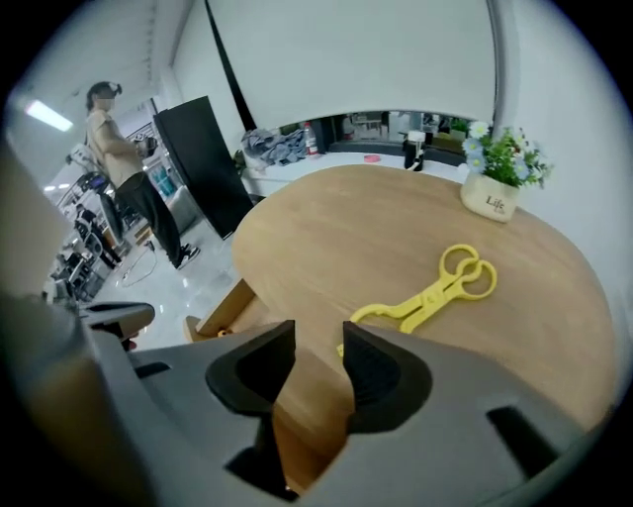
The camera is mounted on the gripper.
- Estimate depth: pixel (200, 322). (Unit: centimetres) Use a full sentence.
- The distance between the lens and pixel (200, 322) is 24.3 cm.
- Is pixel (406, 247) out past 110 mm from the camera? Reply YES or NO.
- YES
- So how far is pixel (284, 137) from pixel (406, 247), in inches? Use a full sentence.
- The 3D distance between pixel (284, 137) and pixel (406, 247) comes to 44.1 in.
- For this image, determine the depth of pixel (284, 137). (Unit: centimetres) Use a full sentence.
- In camera coordinates, pixel (284, 137) has a depth of 89.8 cm.
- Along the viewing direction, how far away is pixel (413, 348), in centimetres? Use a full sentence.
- Along the camera's viewing axis, pixel (413, 348) is 6.0 cm out.
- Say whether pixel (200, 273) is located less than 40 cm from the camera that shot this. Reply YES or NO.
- NO
